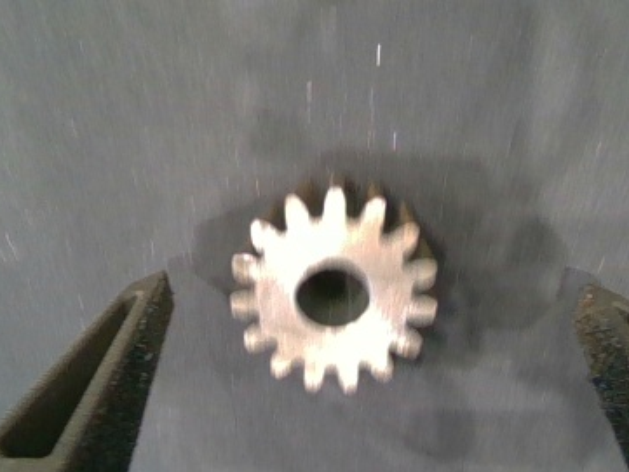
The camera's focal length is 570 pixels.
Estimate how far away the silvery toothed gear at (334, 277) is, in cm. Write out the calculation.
True size ≈ 3.8 cm
Edge pixels: (330, 369), (339, 186)
Size in the image = sqrt((339 - 330)^2 + (369 - 186)^2) = 183 px
Distance = focal length * true size / size in the image = 570 * 3.8 / 183 = 11.8 cm
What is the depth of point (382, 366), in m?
0.121
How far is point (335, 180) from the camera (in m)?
0.131
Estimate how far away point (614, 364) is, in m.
0.107
